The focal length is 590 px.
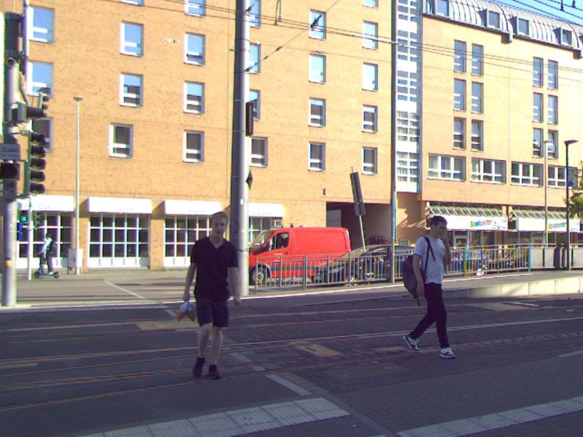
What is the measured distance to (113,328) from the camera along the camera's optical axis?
32.6 feet

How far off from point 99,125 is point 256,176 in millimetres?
8937

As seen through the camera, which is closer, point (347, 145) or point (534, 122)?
point (347, 145)

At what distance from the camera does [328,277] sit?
17.2 meters

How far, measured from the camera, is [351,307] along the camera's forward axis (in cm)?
1226

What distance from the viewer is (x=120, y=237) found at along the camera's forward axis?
40630 mm

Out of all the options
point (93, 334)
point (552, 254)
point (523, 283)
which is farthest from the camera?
point (552, 254)

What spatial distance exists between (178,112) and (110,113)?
3.63 metres

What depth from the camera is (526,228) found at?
150ft

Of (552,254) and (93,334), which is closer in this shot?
(93,334)

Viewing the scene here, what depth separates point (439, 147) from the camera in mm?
41909

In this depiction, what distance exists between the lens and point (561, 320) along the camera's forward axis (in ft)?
31.7

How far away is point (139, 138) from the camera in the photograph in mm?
34833

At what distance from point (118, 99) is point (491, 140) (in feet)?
85.9

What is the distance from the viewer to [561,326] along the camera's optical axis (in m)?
9.17

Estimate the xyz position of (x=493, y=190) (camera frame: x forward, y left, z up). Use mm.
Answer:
(43595, -15509, 2065)

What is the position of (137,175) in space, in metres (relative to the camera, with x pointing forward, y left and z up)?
(34.76, 8.35, 2.27)

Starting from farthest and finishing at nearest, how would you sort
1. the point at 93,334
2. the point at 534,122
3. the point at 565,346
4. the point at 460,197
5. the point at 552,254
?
the point at 534,122 > the point at 460,197 > the point at 552,254 > the point at 93,334 > the point at 565,346

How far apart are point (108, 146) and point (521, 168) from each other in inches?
1261

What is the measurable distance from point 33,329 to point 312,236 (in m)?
16.0

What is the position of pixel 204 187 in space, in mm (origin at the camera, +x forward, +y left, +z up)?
(35979, 4953, 1727)

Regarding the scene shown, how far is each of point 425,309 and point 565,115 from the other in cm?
4536

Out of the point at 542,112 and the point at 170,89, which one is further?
the point at 542,112
